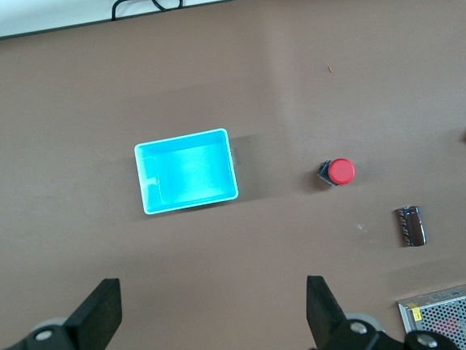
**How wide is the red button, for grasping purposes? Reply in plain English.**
About 0.040 m across.

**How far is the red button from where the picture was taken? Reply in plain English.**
It's 0.462 m away.

